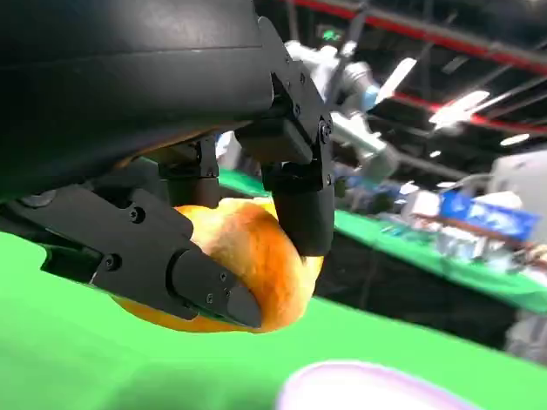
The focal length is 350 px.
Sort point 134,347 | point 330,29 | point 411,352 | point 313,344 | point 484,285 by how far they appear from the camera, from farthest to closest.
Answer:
point 330,29, point 484,285, point 411,352, point 313,344, point 134,347

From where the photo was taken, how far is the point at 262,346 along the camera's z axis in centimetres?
31.1

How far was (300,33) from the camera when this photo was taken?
479.0 centimetres

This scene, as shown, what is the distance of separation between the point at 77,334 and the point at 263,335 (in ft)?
0.53

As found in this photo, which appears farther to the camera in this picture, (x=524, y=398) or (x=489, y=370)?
(x=489, y=370)

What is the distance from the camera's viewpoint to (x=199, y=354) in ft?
0.88

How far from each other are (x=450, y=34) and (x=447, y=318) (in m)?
4.38

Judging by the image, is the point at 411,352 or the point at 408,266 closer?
the point at 411,352

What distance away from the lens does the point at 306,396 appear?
0.736 feet

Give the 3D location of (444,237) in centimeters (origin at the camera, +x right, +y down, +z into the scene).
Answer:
(44.5, 8.4, 88.0)

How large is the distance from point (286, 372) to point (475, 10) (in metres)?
4.81

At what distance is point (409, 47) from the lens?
15.775 feet

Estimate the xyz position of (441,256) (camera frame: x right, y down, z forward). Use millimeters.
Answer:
(420, 129, 847)

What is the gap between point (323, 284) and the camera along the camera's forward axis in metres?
0.87

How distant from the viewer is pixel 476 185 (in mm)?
5463

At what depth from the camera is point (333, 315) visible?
1.476 feet

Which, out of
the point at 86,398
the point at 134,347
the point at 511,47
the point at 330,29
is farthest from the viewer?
the point at 330,29

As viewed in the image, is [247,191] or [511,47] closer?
[247,191]

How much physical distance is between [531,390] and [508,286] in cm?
49.9

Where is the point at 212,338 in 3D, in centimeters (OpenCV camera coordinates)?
(-5.3, 11.7, 30.0)

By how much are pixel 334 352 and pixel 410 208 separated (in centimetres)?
184.6

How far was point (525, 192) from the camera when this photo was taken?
1.29 meters

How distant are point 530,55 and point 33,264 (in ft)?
17.53
